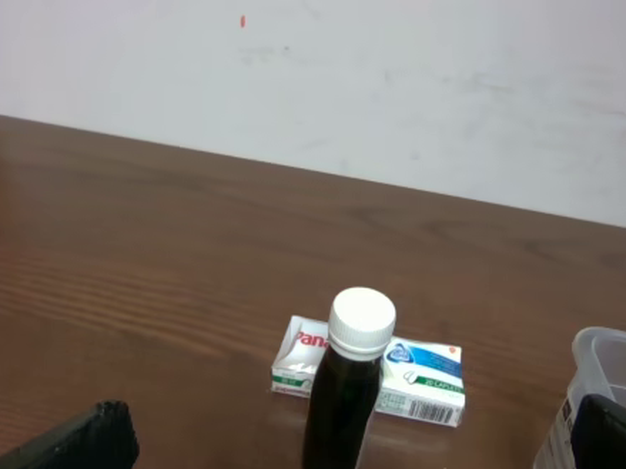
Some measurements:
Need depth of the white medicine box at x=418, y=378 from the camera. In inches, please. Return JSON.
=> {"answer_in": 11.3}
In gripper-forward terms, how far away is the white cap at x=362, y=320 from the tips? In inches, please. Return JSON.
=> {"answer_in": 4.0}
Is the white medicine box at x=418, y=378 to the gripper's left or to its right? Return JSON.
=> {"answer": "right"}
The white cap at x=362, y=320 sideways from the fingers: how far? In inches, please. Return JSON. Count left as positive.
=> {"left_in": -0.4}
